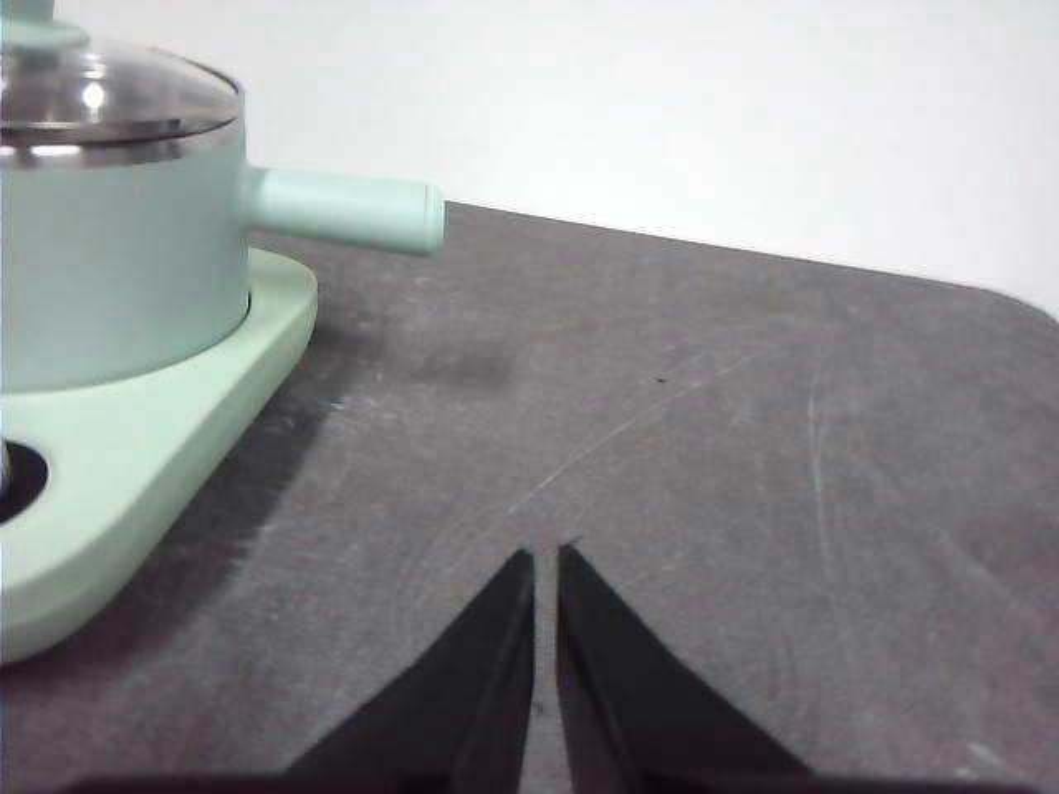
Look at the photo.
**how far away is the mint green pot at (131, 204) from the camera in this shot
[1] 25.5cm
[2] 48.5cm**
1

